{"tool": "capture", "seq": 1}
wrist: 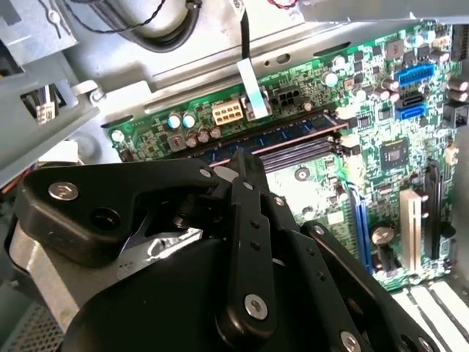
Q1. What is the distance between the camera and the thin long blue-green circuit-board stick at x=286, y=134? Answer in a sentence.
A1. It's 18.4 cm away.

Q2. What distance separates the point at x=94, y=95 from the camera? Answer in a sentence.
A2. I'd estimate 16.8 cm.

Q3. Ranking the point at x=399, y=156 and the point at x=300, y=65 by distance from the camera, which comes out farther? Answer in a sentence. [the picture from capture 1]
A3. The more distant is the point at x=399, y=156.

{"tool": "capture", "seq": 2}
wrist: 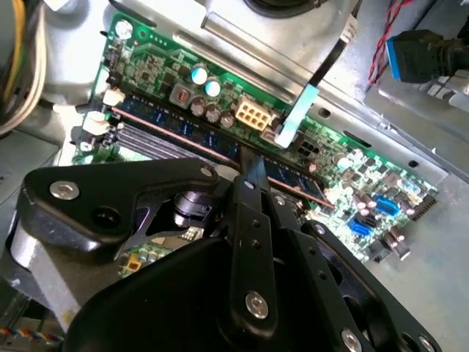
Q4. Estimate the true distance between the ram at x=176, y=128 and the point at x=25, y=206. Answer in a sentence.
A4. It's about 9.4 cm.

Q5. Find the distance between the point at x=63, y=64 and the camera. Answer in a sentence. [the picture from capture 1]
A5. I'd say 17.9 cm.

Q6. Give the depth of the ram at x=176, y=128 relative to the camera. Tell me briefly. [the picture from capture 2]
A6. Maybe 15.2 cm.

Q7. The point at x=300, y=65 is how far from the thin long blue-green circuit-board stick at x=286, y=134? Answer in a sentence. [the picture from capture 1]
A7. They're about 4.7 cm apart.

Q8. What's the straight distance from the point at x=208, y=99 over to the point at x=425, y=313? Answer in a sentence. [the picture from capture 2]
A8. It comes to 20.4 cm.

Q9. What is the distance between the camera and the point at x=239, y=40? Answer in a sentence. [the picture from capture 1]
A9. That's 19.3 cm.

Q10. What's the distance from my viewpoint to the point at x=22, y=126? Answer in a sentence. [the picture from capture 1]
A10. It's roughly 13.4 cm from the lens.

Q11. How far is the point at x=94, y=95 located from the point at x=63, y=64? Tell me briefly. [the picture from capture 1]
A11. Roughly 3.5 cm in a straight line.

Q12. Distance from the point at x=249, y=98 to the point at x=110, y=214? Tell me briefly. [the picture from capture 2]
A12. Roughly 11.7 cm.

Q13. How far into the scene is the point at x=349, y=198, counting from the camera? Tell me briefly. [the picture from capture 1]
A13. 23.9 cm from the camera.

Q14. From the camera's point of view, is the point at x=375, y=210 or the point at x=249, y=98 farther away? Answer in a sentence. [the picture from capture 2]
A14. That's the point at x=375, y=210.

